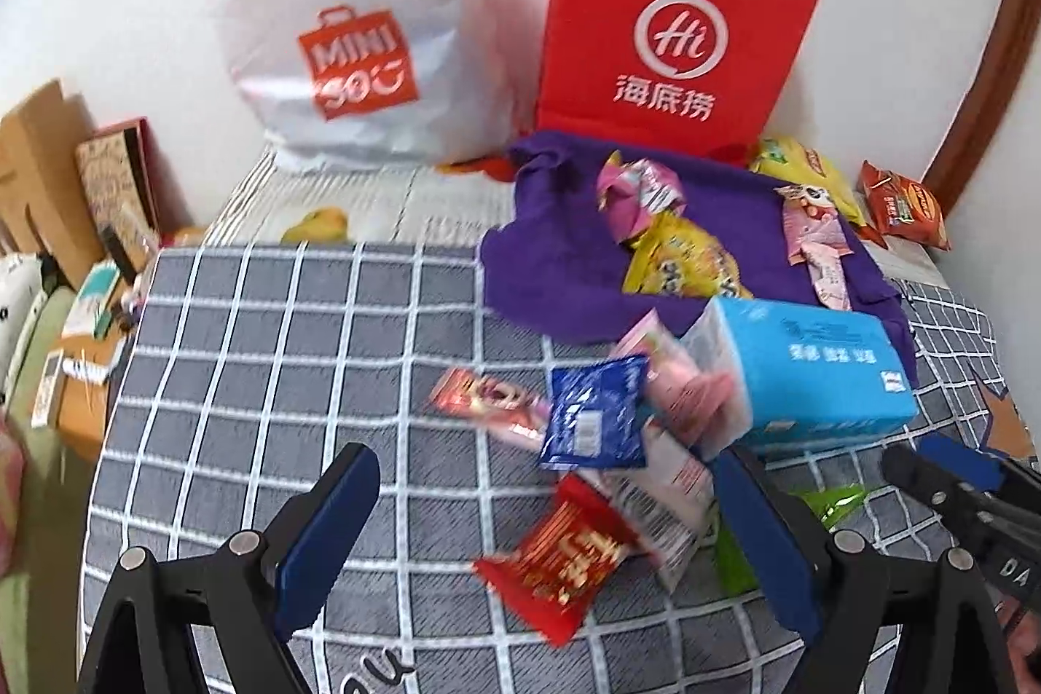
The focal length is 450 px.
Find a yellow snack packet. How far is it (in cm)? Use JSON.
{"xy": [678, 258], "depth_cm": 27.3}
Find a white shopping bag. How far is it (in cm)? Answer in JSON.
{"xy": [355, 25], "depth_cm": 25.8}
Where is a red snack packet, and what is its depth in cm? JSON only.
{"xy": [561, 564], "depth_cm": 17.8}
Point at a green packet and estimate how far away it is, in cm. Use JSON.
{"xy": [832, 505], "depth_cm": 17.4}
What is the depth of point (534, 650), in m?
0.16
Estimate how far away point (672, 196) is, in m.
0.30
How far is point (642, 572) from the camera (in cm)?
19.7
